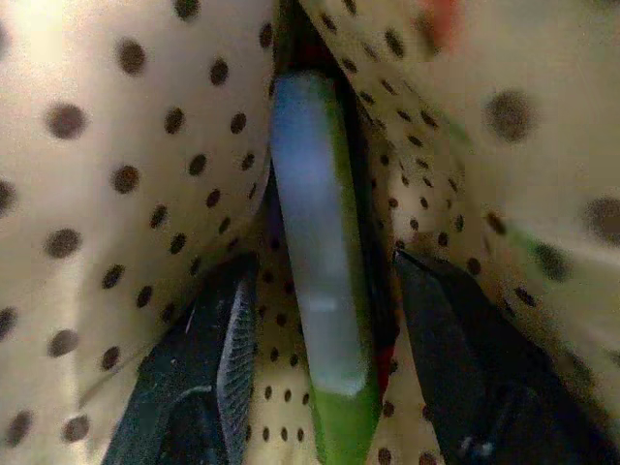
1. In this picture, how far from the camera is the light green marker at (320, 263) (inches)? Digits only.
4.7
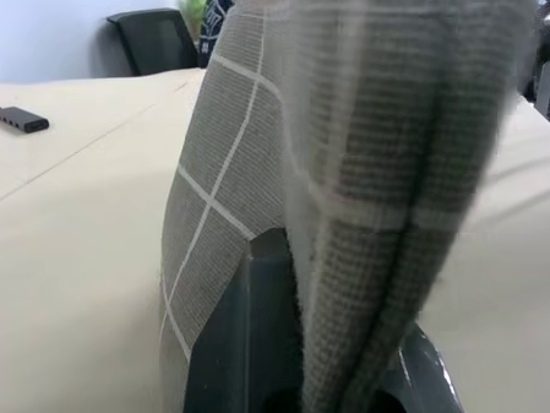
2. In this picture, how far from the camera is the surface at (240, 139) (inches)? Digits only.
4.4
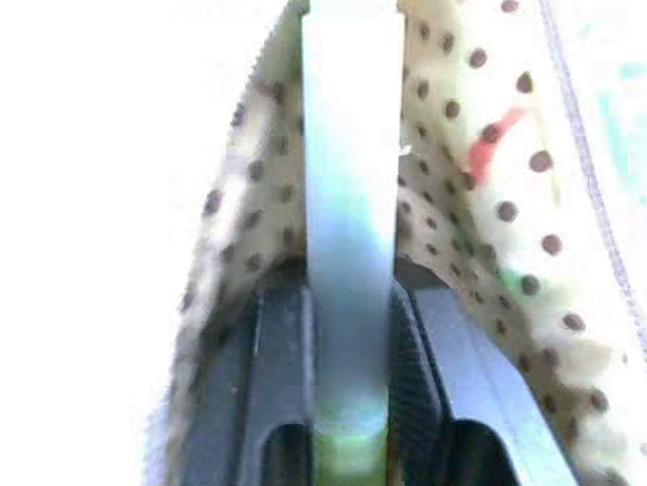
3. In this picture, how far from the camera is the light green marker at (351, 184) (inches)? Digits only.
3.0
